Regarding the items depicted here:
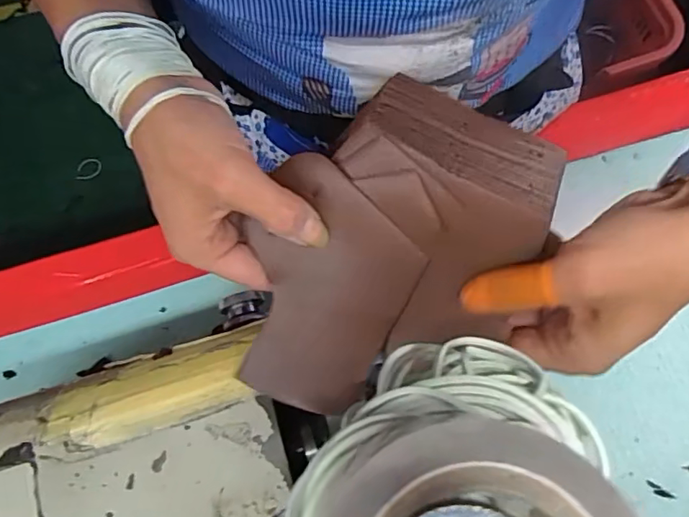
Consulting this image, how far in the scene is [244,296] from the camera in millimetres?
416

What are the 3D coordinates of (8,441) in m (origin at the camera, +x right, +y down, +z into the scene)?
(-0.183, 0.100, 0.301)

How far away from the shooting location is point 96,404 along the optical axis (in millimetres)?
306

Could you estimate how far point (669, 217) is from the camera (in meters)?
0.233

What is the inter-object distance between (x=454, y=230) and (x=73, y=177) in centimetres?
137.2

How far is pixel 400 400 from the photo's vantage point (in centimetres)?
11.3

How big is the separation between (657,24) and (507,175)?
106.3 cm

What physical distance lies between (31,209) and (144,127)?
1261 mm

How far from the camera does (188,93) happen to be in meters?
0.266

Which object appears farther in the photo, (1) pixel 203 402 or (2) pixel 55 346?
(2) pixel 55 346

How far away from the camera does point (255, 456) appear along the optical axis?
29.3 centimetres

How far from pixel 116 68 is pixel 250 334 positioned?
0.160 metres

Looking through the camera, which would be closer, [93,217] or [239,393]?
[239,393]

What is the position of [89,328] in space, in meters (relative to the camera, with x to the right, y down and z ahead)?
(-0.215, 0.059, 0.464)

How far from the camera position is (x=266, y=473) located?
29.0cm

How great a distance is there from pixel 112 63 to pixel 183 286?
9.49 inches

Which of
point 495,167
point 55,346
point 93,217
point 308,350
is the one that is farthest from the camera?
point 93,217

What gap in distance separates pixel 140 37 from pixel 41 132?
1377 millimetres

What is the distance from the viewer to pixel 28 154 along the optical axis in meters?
1.475

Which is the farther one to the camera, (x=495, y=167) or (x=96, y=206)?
(x=96, y=206)

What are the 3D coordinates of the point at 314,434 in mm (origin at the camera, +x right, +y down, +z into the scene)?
(-17, 101, 317)

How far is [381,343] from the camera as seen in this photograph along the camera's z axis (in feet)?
0.978

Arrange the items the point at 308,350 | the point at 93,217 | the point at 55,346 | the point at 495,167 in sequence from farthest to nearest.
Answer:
the point at 93,217 → the point at 55,346 → the point at 308,350 → the point at 495,167
